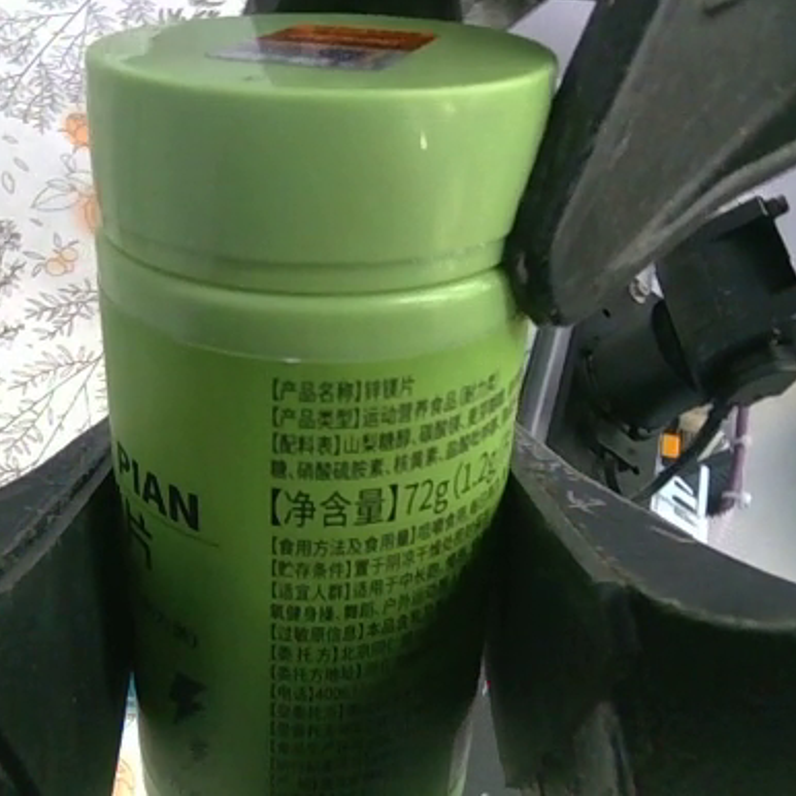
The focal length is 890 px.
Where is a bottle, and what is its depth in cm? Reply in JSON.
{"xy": [314, 141], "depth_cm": 7.2}
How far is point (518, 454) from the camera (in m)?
0.12
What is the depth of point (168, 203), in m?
0.08
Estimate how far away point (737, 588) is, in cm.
7.2
